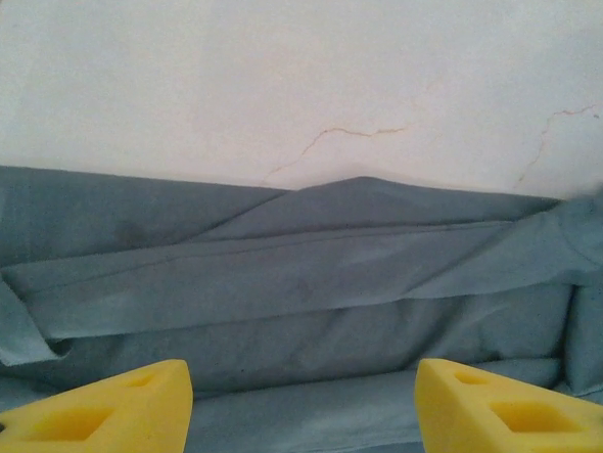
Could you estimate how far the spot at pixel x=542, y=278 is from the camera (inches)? The spot at pixel x=542, y=278 sits about 12.9 inches away.
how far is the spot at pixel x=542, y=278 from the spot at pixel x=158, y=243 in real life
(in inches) They're about 11.7 inches apart.
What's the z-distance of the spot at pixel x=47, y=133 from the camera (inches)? Estimated at 9.1 inches.
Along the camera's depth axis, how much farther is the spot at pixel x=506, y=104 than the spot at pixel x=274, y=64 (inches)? Around 2.8 inches, I think.
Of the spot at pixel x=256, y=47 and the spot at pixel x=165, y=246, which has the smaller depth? The spot at pixel x=165, y=246, it seems.
